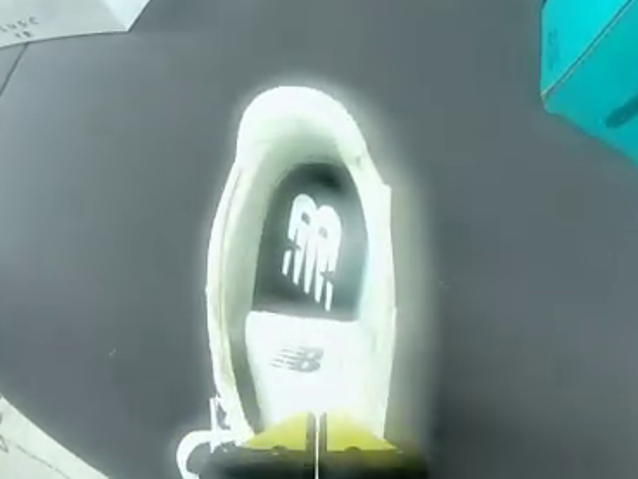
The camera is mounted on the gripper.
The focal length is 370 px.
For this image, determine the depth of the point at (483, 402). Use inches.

The estimated depth of the point at (483, 402) from the camera is 8.3 in.

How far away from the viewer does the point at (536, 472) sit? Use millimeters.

Seen from the camera, the point at (536, 472) lies at a depth of 197 mm.

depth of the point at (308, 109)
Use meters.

In this image, the depth of the point at (308, 109) is roughly 0.131 m.

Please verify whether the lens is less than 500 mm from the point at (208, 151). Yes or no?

Yes.

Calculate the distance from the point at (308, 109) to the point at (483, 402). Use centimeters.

The vector from the point at (308, 109) to the point at (483, 402) has a length of 21.1 cm.

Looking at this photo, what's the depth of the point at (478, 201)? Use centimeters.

From the viewpoint of this photo, the point at (478, 201) is 23.4 cm away.

